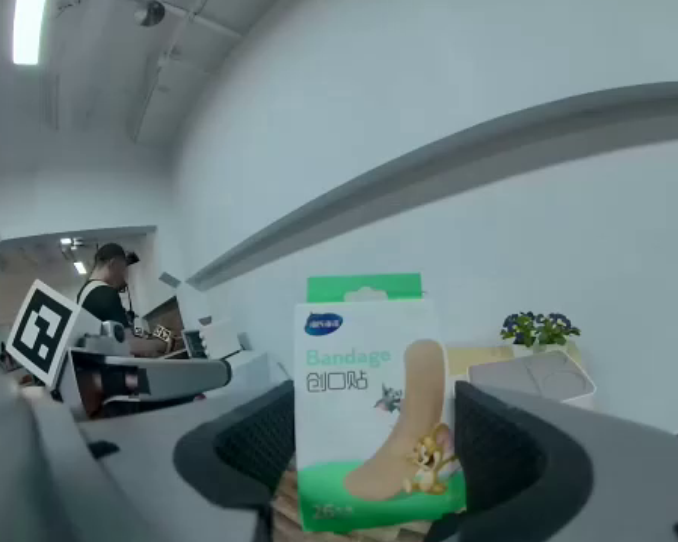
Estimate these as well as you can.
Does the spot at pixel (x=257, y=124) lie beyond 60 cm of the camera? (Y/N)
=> Y
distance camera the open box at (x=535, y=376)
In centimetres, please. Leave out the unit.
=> 35.1
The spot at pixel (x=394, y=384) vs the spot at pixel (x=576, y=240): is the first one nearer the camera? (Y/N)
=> Y
